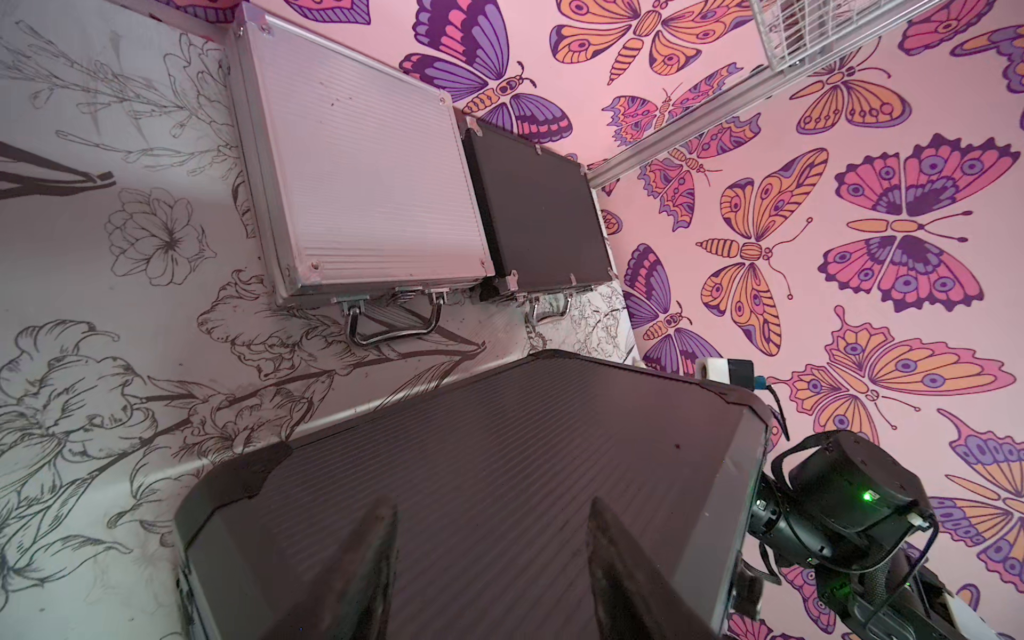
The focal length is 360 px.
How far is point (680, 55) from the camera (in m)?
0.532
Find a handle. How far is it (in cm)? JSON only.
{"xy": [389, 334], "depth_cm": 34.7}
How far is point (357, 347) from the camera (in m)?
0.325
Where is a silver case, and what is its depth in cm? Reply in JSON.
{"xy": [360, 185], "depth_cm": 29.6}
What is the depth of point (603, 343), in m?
0.662
